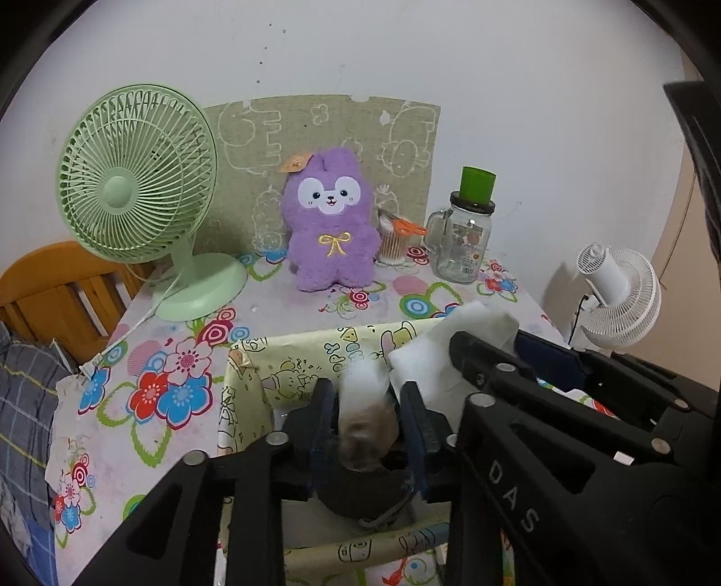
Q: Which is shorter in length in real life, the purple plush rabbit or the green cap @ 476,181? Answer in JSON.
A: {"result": "green cap"}
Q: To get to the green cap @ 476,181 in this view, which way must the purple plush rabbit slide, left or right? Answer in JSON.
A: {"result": "right"}
